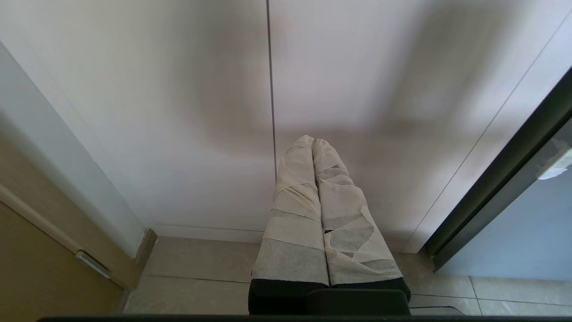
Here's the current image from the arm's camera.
In this image, the depth of the cupboard doors seen at <214, 103> is roughly 0.589 m.
The photo places the point at <417, 163> at a depth of 0.697 m.
The distance from the camera to the point at <190, 288> comes out to 1.065 m.
